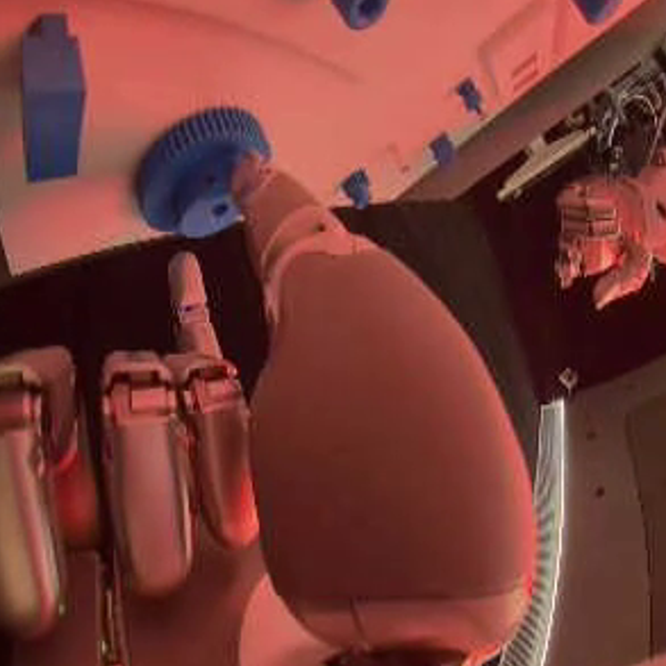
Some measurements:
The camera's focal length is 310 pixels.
the spot at 387,151 ↔ the blue block at 53,92 distance - 22.7 cm
depth margin the spot at 105,232 over the spot at 230,85 - 2.5 cm
3D dist the spot at 401,96 to the spot at 146,178 - 14.2 cm
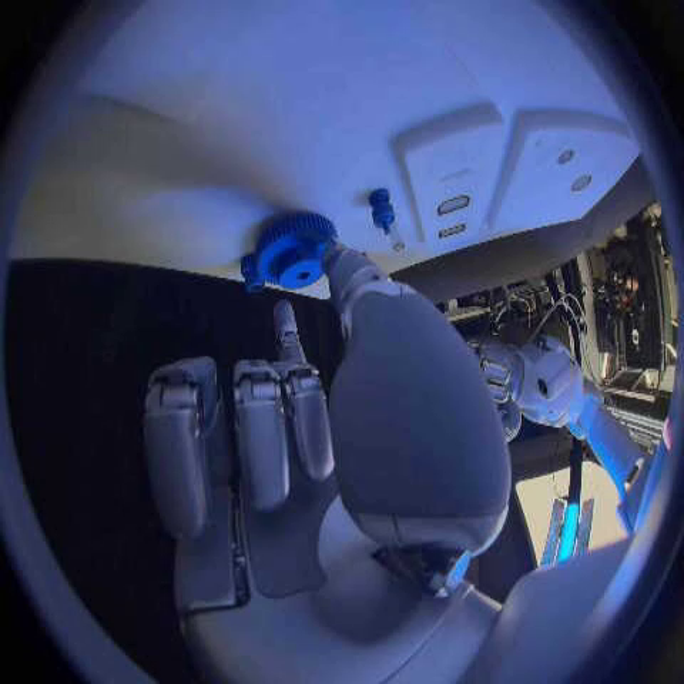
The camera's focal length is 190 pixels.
the spot at 275,208 ↔ the gear at 292,252 distance - 3.2 cm
3D dist the spot at 371,154 to the spot at 308,195 - 3.9 cm
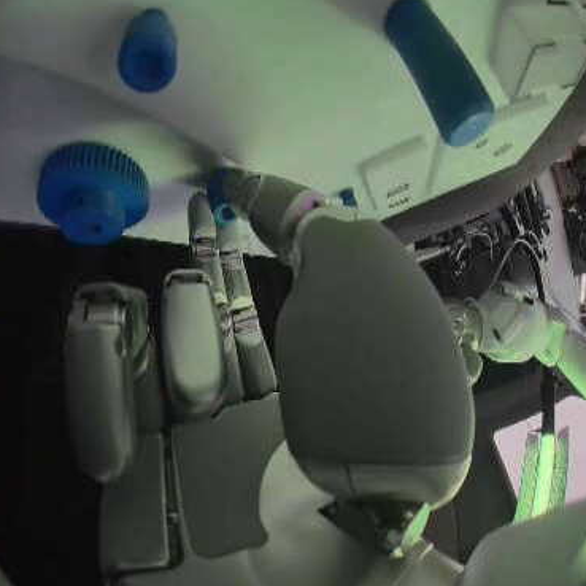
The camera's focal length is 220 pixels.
the spot at 185,229 ↔ the blue gear at 94,188 distance - 9.5 cm
3D dist the spot at 172,218 to the spot at 115,148 - 7.1 cm
